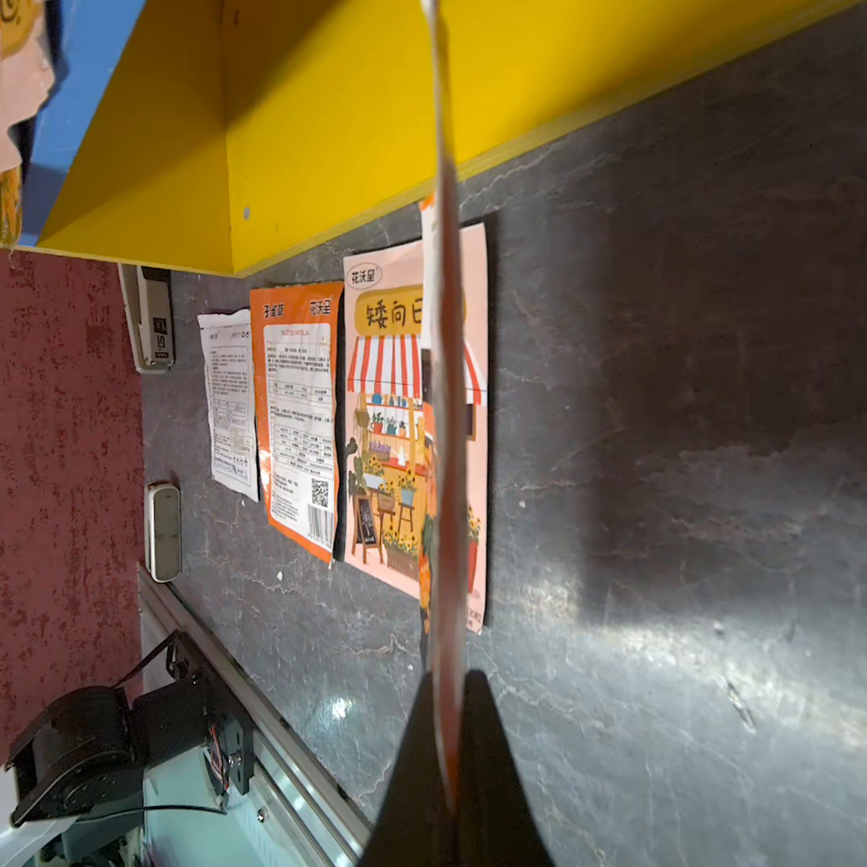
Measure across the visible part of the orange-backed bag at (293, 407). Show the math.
Physical size ≈ 16.9 cm
Edge pixels: (290, 536), (297, 286)
Apparent size = √((297 − 290)² + (536 − 286)²) = 250 px
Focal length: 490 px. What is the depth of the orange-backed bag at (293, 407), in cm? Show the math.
Depth = focal length × physical size ÷ apparent size = 490 × 16.9 ÷ 250 = 33.1 cm
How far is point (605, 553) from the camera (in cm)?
18.3
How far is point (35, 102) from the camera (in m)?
0.151
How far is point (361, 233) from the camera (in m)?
0.281
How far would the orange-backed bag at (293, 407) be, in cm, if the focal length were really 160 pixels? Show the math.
Depth = focal length × physical size ÷ apparent size = 160 × 16.9 ÷ 250 = 10.8 cm
